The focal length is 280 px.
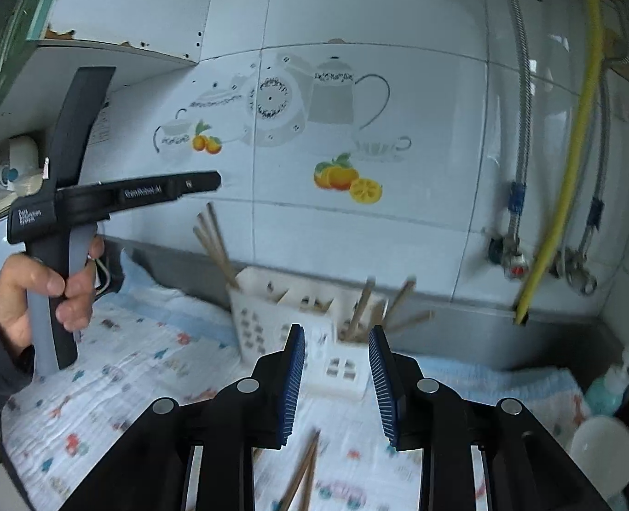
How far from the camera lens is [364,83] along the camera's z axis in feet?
1.09

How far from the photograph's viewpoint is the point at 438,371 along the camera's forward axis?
39.6 centimetres

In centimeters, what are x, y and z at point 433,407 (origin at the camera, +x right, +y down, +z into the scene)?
(3.2, 4.1, 6.4)

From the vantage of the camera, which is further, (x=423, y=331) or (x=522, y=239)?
(x=423, y=331)

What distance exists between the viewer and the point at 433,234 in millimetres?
379

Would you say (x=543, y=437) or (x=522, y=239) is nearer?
(x=543, y=437)

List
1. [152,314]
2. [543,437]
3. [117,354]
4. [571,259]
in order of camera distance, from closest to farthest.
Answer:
[543,437] < [571,259] < [117,354] < [152,314]

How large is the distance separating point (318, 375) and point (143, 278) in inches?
16.62

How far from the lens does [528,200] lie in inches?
12.31

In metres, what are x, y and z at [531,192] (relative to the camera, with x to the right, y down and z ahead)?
(0.304, -0.092, 0.308)

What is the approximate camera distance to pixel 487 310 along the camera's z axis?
0.37 meters

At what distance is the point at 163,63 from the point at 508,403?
55.6cm

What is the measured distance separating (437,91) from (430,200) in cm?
15.6

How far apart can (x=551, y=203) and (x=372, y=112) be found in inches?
11.55

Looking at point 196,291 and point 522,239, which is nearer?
point 522,239

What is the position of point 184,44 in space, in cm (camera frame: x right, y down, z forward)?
(-21.9, -34.4, 33.0)

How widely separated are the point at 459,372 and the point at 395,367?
1.308 feet

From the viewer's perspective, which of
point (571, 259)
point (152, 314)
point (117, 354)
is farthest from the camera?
point (152, 314)

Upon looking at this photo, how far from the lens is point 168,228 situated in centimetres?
52.1

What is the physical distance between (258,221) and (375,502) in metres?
0.43

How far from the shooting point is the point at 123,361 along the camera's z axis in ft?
1.21

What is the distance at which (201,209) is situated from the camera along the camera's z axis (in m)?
0.48

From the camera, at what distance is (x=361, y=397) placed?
0.35 meters
